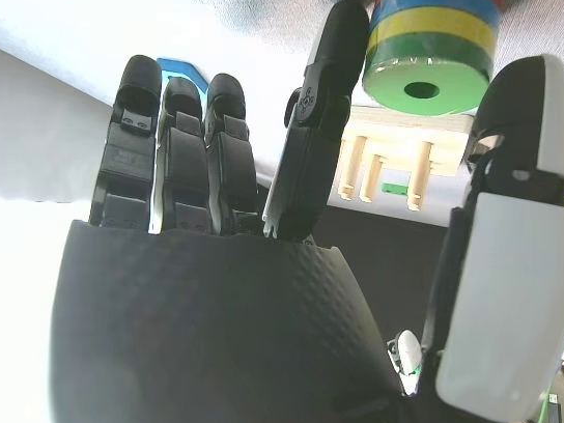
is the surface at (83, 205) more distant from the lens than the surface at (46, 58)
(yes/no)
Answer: yes
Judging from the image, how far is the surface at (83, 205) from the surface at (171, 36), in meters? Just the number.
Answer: 0.307
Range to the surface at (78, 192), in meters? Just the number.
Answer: 0.426
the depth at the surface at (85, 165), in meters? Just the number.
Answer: 0.425
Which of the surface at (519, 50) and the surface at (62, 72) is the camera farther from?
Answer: surface at (62, 72)
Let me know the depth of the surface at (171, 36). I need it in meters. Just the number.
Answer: 0.207
